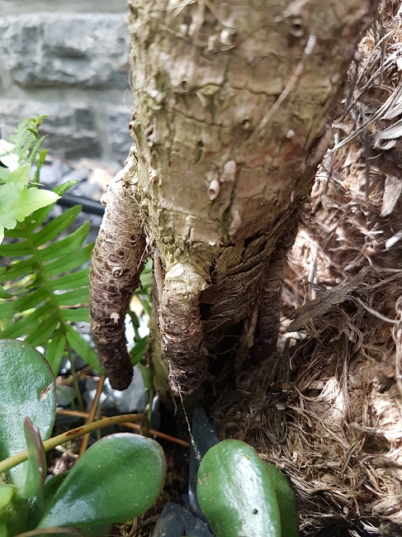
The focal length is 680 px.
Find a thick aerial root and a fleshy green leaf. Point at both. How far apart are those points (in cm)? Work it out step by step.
Thick aerial root: at (116, 276), depth ≈ 30.8 cm
Fleshy green leaf: at (109, 482), depth ≈ 27.3 cm
Gap in the image plane ≈ 8.2 cm
Depth gap = 30.8 - 27.3 = 3.5 cm
Straight-line distance = √(gap in the image plane² + depth gap²) = √(8.2² + 3.5²) = 8.9 cm
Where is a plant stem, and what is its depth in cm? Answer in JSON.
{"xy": [92, 413], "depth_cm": 37.5}
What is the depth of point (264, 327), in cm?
34.2
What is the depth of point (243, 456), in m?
0.277
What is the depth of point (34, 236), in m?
0.371
